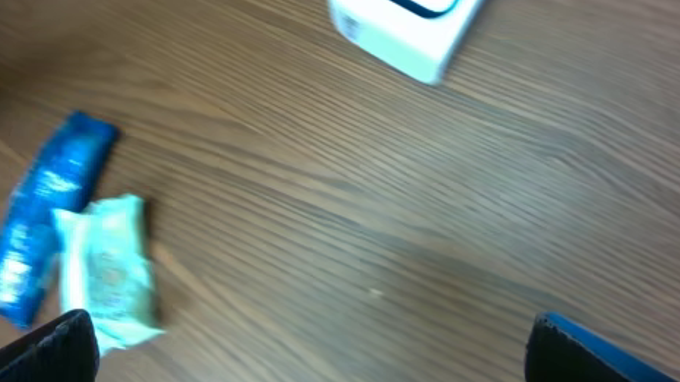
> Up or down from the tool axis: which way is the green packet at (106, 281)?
down
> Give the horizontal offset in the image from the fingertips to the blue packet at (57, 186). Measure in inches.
left by 8 in
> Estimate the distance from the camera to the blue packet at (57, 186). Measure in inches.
about 15 in
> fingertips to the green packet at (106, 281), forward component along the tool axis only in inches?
about 8 in
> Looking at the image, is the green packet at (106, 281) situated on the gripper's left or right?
left
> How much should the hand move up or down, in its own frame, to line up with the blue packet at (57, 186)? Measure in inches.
down by 4 in
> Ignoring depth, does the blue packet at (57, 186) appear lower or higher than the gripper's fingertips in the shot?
higher
